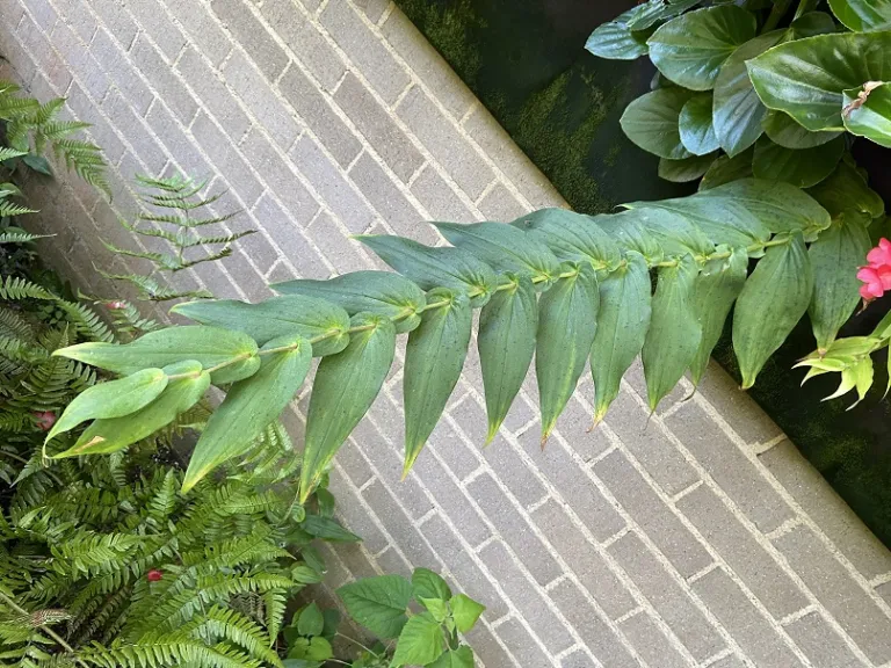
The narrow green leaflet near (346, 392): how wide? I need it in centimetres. 4.1 cm.
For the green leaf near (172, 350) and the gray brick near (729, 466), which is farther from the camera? The gray brick.
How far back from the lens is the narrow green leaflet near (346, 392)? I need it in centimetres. 63.8 cm.
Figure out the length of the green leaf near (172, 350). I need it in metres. 0.124 m.
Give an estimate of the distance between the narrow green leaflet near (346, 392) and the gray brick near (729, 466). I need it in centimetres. 72.8 cm.
